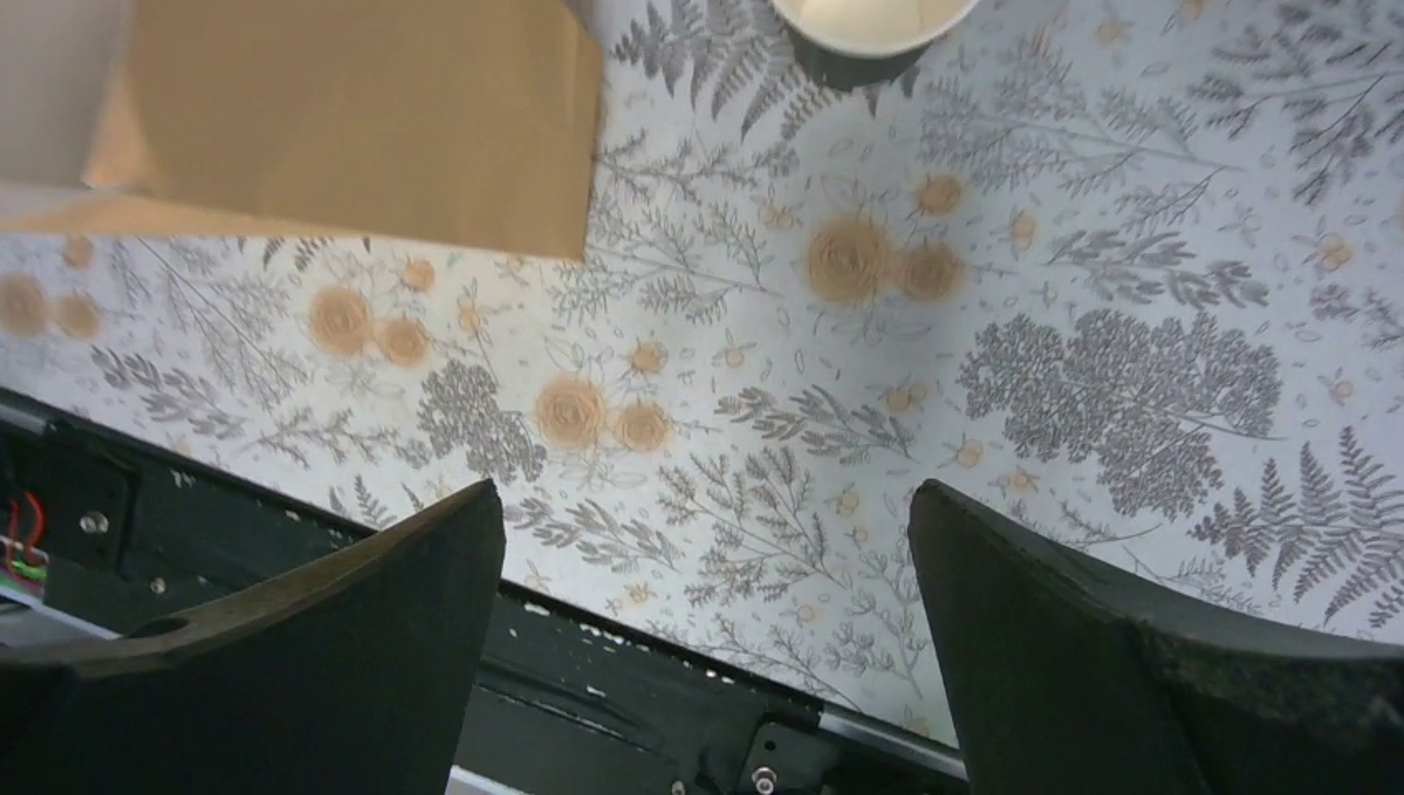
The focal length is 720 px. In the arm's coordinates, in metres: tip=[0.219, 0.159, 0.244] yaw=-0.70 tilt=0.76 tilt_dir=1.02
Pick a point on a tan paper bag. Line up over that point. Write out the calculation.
Tan paper bag: at (212, 116)
Spot straight below the gripper: (774, 383)
Offset right in the image ≈ -0.098 m
Offset up in the image ≈ 0.078 m
Image right, in the arm's axes = (cos(yaw), sin(yaw)) = (cos(-0.70), sin(-0.70)) = (0.765, -0.644)
Image up, in the arm's axes = (-sin(yaw), cos(yaw)) = (0.644, 0.765)
Move = offset right · image right + offset up · image up = -0.098 · (0.765, -0.644) + 0.078 · (0.644, 0.765) = (-0.025, 0.123) m
New position = tip + move = (0.219, 0.159) + (-0.025, 0.123) = (0.194, 0.282) m
Length of the move = √((-0.025)² + 0.123²) = 0.126 m
Lined up to begin with (within 0.02 m)? 0.126 ≥ 0.02, so no
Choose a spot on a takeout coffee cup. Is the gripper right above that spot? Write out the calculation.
Takeout coffee cup: at (860, 40)
Spot straight below the gripper: (774, 383)
Offset right in the image ≈ 0.037 m
Offset up in the image ≈ 0.136 m
Image right, in the arm's axes = (cos(yaw), sin(yaw)) = (cos(-0.70), sin(-0.70)) = (0.765, -0.644)
Image up, in the arm's axes = (-sin(yaw), cos(yaw)) = (0.644, 0.765)
Move = offset right · image right + offset up · image up = 0.037 · (0.765, -0.644) + 0.136 · (0.644, 0.765) = (0.116, 0.080) m
New position = tip + move = (0.219, 0.159) + (0.116, 0.080) = (0.335, 0.239) m
Length of the move = √(0.116² + 0.080²) = 0.141 m
Lined up (within 0.02 m)? 0.141 ≥ 0.02, so no
